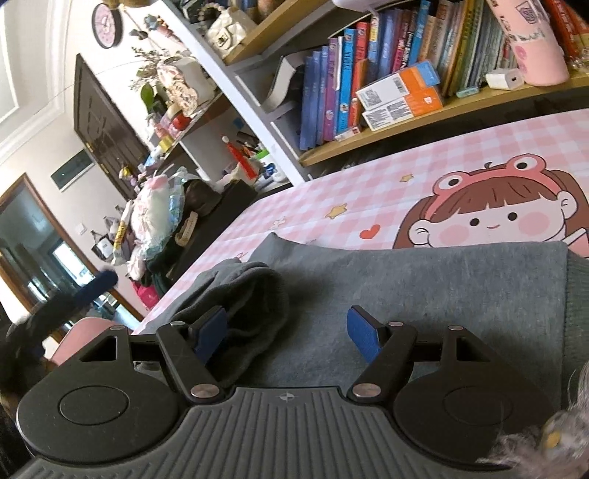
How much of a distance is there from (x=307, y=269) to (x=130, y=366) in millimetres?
204

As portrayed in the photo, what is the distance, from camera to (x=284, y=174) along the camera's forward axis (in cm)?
69.1

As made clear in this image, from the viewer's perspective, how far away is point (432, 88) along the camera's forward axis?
0.327 meters

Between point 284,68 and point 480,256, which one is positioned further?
point 284,68

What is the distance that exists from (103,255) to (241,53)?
7.700 ft

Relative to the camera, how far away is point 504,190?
19.1 cm

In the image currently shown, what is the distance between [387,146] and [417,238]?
0.312m

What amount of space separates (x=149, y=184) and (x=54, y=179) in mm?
2179

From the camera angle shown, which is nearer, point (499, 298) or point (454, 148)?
point (499, 298)

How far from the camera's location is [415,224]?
24.5 centimetres

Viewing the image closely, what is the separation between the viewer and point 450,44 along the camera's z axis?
11.31 inches

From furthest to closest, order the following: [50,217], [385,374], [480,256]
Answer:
[50,217]
[480,256]
[385,374]

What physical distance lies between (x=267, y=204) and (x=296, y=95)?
0.260 m

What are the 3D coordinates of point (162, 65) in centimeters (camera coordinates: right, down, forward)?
(-30.6, -44.9, 53.0)

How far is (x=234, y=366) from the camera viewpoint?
0.620ft

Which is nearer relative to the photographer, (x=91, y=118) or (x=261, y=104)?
(x=261, y=104)

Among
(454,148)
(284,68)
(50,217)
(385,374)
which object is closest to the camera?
(385,374)

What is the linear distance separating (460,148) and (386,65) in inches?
8.49

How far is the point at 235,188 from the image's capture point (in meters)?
0.747

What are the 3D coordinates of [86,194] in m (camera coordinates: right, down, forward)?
(-1.886, -0.479, 2.097)

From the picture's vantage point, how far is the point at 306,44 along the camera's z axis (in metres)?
0.507

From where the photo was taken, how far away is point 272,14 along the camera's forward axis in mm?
354

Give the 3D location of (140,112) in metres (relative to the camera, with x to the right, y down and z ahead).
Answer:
(-0.793, -0.729, 1.243)
